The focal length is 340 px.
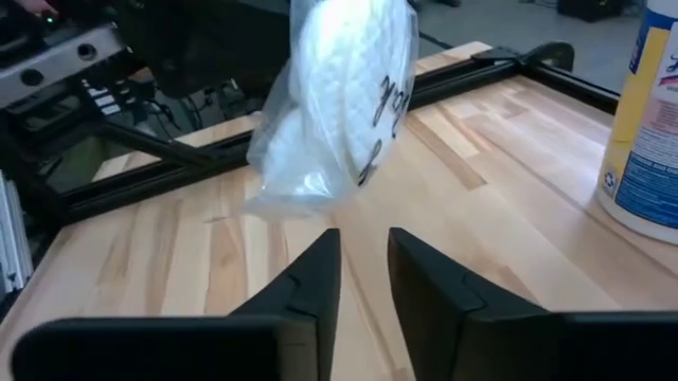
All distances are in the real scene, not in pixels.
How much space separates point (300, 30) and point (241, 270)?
291 mm

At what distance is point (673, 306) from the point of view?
0.228 m

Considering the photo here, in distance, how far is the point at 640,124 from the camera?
23.7 centimetres

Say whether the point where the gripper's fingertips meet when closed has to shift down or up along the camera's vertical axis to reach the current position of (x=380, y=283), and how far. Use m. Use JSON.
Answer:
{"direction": "down", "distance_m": 0.063}

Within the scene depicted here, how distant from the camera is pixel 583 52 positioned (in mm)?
2391

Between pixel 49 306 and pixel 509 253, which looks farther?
pixel 49 306

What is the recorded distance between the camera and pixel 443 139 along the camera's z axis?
444mm

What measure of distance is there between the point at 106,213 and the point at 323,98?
52.1 centimetres

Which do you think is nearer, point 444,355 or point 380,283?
point 444,355

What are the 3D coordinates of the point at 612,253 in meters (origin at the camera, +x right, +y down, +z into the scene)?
(0.216, 0.051, 0.267)

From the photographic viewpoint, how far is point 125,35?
0.424 ft

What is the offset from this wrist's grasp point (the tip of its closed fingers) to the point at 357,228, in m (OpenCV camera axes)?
(0.010, 0.022, 0.245)

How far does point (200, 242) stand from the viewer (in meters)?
0.394

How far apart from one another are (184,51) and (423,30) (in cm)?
395.3

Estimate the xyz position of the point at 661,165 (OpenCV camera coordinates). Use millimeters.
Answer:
(223, -16, 235)

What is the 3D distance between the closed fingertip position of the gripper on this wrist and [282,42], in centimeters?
7.6

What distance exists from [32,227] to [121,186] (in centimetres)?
11.4

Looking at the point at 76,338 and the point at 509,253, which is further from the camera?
the point at 509,253

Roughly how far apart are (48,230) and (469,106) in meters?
0.614

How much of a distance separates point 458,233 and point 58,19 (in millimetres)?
307

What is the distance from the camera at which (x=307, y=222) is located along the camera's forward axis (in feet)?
1.241

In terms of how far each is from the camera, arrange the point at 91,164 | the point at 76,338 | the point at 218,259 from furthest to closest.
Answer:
the point at 91,164 → the point at 218,259 → the point at 76,338

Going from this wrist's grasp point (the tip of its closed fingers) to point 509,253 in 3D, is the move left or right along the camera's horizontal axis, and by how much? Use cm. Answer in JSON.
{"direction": "right", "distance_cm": 13.4}

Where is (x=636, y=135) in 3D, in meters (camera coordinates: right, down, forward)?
(0.214, -0.038, 0.244)

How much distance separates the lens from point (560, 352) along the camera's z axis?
3.6 centimetres

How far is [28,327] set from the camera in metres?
0.351

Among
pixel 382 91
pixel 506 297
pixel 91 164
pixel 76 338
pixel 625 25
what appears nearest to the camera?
pixel 76 338
